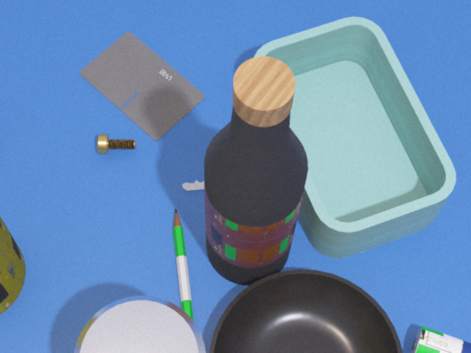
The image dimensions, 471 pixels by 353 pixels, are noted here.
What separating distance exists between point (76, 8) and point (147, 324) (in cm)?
31.7

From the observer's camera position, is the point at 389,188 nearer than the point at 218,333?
No

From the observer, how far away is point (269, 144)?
18.07 inches

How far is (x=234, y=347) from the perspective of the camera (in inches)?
23.59

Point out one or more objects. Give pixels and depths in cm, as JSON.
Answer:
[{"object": "bottle", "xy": [255, 176], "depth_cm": 48.2}, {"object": "bin", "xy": [360, 139], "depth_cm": 67.5}]

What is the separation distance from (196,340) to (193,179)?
183mm

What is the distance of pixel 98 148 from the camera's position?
2.154ft

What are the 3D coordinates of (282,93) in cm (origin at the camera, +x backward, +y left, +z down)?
(-42.9, -2.2, -4.0)

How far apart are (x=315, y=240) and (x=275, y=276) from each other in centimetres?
4.3

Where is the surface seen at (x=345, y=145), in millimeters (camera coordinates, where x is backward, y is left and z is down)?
(-672, -82, -23)

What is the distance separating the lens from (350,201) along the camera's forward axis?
2.146 feet

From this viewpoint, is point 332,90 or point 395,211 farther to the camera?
point 332,90

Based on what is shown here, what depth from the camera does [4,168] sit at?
0.662 m

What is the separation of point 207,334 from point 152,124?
0.547 feet

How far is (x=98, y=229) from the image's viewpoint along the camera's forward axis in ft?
2.113

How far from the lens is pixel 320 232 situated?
0.609 metres

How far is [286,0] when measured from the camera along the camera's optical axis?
72.8cm

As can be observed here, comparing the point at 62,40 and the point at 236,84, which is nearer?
the point at 236,84
